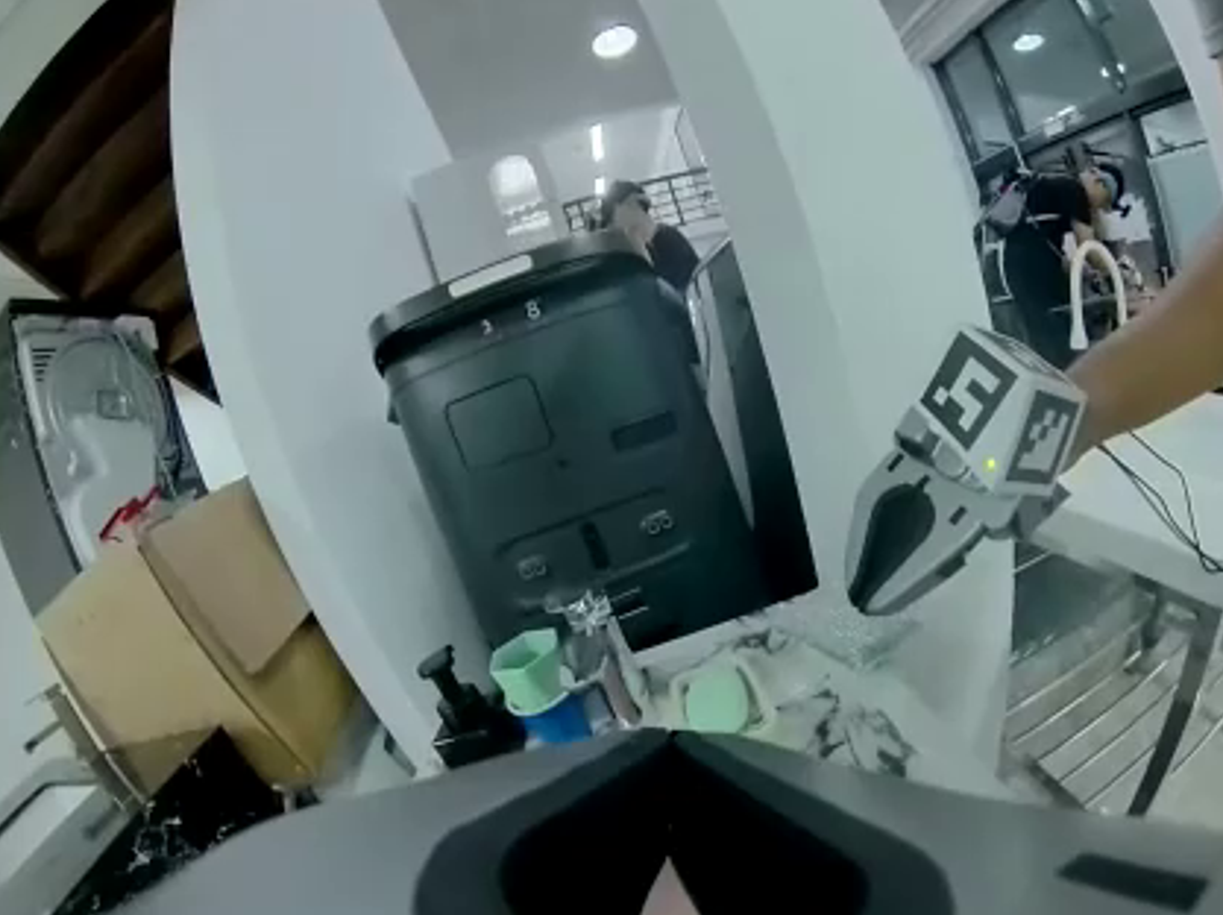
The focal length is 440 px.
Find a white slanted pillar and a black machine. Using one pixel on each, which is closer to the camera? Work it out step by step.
White slanted pillar: at (403, 165), depth ≈ 142.1 cm
Black machine: at (564, 467), depth ≈ 72.6 cm
Depths: 72.6 < 142.1
Closer: black machine
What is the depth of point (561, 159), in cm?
408.7
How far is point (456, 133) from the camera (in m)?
3.406
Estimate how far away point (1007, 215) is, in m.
1.627
